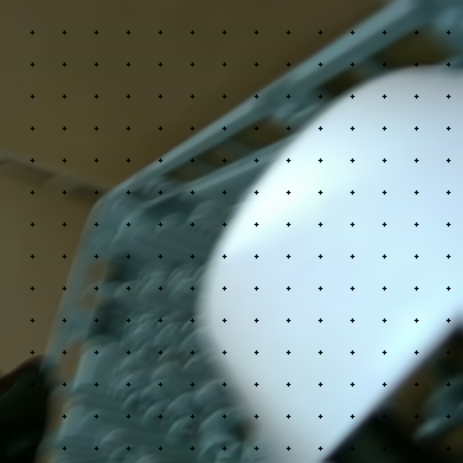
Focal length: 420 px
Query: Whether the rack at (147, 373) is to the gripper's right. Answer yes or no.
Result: no
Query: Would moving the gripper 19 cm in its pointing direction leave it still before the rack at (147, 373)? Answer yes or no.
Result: yes
